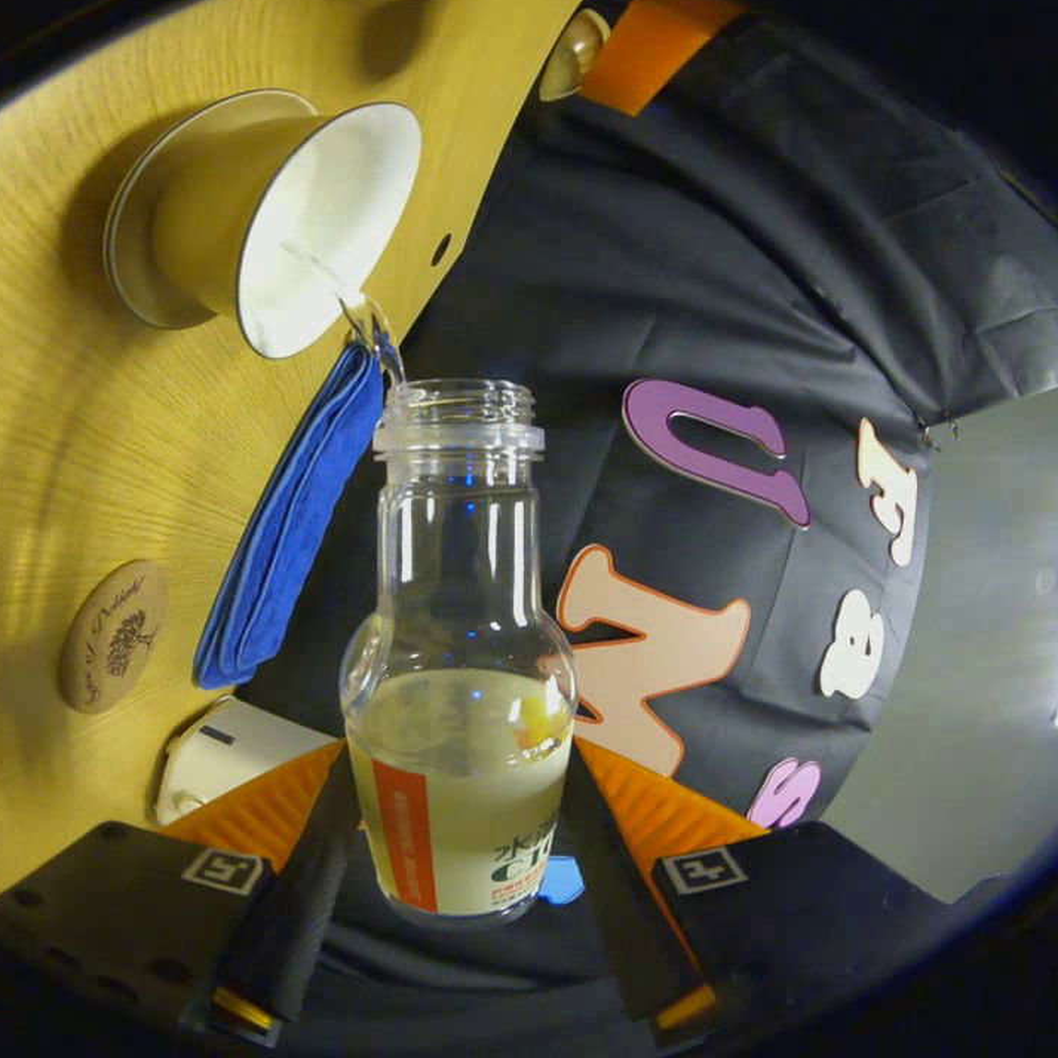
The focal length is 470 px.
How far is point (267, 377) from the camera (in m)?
0.287
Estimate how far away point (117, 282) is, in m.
0.092
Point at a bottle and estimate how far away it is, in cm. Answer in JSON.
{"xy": [456, 667], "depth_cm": 9.6}
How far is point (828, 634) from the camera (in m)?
0.668
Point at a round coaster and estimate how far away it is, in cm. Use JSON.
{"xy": [126, 607], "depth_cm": 22.0}
